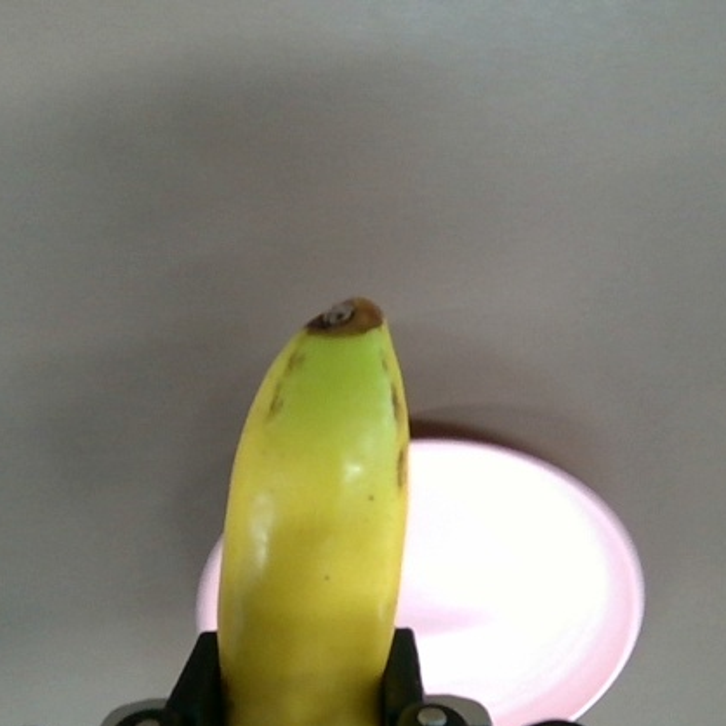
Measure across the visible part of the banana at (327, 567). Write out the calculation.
Actual span ≈ 3.5 cm
Endpoints: (223, 559), (400, 574)
Apparent span = sqrt((400 - 223)^2 + (574 - 559)^2) = 178 px
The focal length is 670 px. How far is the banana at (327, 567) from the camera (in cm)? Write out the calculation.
Depth = focal length * actual span / apparent span = 670 * 3.5 / 178 = 13.2 cm
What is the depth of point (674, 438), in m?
0.286
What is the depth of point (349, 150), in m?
0.237
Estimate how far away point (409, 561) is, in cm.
31.0
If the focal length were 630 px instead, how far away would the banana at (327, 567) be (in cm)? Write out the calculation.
Depth = focal length * actual span / apparent span = 630 * 3.5 / 178 = 12.4 cm
